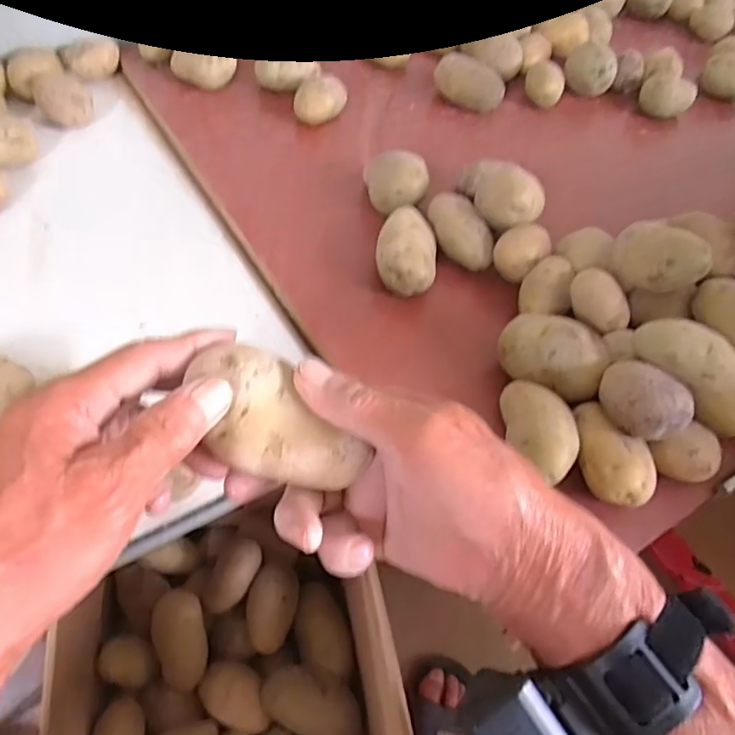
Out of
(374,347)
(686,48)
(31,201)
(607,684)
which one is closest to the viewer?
(607,684)

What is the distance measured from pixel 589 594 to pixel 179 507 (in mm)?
284

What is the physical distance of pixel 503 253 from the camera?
0.543m

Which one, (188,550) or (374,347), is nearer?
(374,347)

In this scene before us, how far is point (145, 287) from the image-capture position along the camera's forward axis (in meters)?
0.542

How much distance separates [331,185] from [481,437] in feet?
1.450

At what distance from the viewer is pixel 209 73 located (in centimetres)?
67.3

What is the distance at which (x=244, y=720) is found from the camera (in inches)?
22.56

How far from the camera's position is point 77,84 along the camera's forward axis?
650 mm

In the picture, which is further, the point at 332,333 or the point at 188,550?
the point at 188,550

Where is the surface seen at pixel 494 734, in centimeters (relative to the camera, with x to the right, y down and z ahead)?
(5.1, 14.6, 23.9)

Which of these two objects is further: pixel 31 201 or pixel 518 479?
pixel 31 201

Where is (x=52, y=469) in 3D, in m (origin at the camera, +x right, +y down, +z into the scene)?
(-0.114, 0.037, 0.217)

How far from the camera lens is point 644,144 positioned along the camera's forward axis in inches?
29.43

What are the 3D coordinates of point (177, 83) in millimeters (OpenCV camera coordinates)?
(-220, -329, 696)

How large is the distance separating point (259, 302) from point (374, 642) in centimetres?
32.2

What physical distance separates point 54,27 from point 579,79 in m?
0.628

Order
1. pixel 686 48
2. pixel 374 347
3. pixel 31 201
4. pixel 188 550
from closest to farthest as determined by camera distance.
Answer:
pixel 374 347
pixel 31 201
pixel 188 550
pixel 686 48

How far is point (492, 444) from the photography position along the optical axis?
0.267 m

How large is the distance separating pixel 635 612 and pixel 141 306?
44.5cm

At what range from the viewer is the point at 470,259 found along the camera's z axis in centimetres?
55.8

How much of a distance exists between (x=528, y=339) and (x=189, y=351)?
0.937ft

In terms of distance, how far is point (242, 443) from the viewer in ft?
0.908
